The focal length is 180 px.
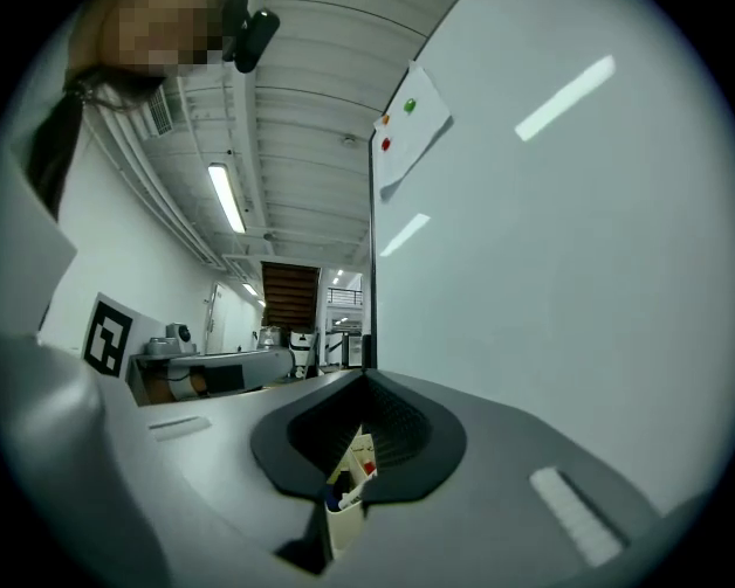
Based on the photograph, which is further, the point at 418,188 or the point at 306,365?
the point at 306,365

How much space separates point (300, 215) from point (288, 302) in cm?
205.6

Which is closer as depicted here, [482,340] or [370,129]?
[482,340]

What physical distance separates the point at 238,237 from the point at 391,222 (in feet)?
10.292

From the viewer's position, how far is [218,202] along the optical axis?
1.707m

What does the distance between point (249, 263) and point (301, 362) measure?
220.6 centimetres

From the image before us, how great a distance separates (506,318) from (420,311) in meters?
0.097

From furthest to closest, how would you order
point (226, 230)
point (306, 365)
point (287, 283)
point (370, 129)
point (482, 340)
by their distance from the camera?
point (287, 283)
point (306, 365)
point (226, 230)
point (370, 129)
point (482, 340)

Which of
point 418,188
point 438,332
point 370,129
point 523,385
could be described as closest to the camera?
point 523,385

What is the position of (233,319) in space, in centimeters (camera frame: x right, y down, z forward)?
(-341.8, 67.2, 388.3)

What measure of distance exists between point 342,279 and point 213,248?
2.464 meters

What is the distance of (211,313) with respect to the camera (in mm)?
3006

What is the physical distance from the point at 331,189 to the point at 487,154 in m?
2.089

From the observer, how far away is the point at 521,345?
3.43 inches

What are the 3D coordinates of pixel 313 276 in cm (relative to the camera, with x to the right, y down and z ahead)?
(-115.1, -36.9, 363.6)

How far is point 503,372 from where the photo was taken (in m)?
0.096

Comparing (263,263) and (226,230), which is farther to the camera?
(263,263)

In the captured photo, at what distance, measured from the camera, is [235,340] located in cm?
396.1

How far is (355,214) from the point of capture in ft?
7.392

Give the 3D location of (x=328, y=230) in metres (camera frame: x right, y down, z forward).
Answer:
(-0.604, -0.970, 2.590)

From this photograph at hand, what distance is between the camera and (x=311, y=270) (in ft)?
11.837

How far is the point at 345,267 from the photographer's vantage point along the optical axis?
3269 millimetres

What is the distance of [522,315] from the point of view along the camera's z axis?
0.088 m
